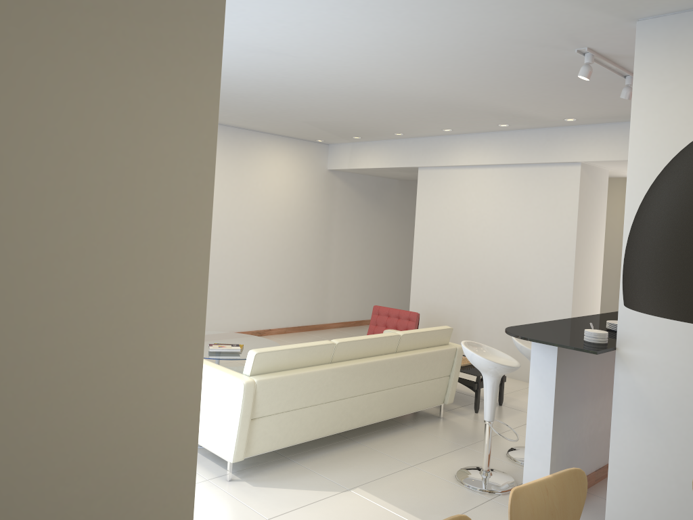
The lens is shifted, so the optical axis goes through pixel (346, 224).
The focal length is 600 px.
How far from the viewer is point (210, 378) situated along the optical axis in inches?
172

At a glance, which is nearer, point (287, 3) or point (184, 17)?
point (184, 17)

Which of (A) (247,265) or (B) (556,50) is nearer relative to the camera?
(B) (556,50)

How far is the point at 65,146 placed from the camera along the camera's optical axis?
5.67 feet

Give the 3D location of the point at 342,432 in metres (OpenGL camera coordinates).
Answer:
(-0.04, -1.85, -5.31)

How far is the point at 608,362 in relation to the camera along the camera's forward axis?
4.64 meters

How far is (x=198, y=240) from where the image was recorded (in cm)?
204

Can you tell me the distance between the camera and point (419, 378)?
17.9 feet

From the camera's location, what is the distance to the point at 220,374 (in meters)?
4.27

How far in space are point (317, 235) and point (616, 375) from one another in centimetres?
695

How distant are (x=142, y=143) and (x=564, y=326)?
344 cm

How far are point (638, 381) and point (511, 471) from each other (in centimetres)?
160

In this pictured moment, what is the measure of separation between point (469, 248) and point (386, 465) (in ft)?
13.6

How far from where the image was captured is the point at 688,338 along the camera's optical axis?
334 centimetres

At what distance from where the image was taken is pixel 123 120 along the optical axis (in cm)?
185

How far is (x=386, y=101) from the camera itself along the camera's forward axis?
6445 mm

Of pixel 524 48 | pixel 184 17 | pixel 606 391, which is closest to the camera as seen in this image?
pixel 184 17

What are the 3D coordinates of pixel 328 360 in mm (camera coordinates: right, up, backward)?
(-141, -1070, -4718)

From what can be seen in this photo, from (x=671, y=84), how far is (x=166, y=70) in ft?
9.55

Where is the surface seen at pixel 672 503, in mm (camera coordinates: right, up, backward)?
(1830, -1565, -3364)

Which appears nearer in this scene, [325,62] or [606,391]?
[606,391]

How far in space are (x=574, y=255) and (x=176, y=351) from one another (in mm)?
6139

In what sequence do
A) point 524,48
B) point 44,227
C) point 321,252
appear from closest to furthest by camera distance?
1. point 44,227
2. point 524,48
3. point 321,252
